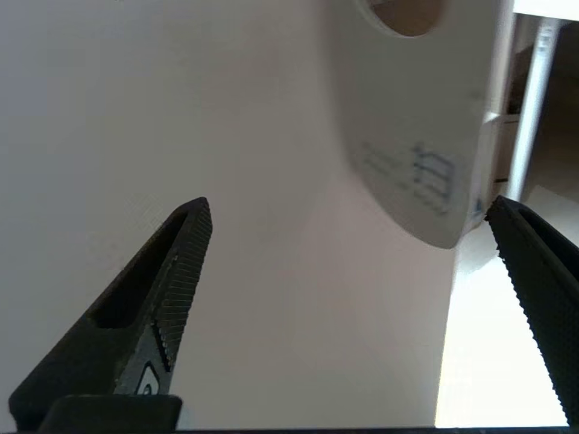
**Question:** camera to the surface at (303, 340) distance pls
In mm, please. Digits only.
**Answer:** 379

**Question:** Between the surface at (563, 193) and the surface at (318, 285), how far is it in mm? Digits only.
**Answer:** 1413

**Question:** Work out how far the surface at (491, 322) is from the camera's viewpoint. In mm, please. Digits only.
**Answer:** 1065

**Question:** dist the surface at (284, 166) to the surface at (538, 82) in mm? Digits only.
**Answer:** 991

**Question:** Checking: how far is the surface at (538, 82) from my camera right now in mm? Digits only.
**Answer:** 954

